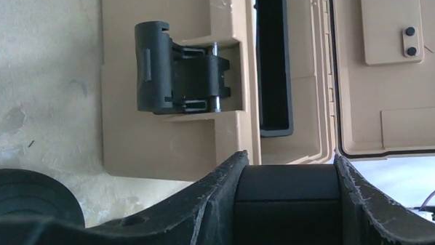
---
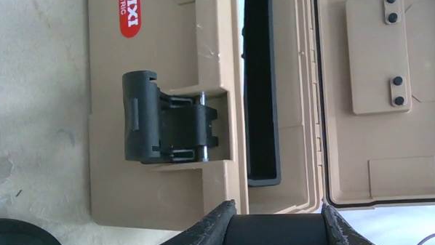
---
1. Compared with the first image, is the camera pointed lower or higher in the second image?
Higher
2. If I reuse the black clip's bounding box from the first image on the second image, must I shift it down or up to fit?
Down
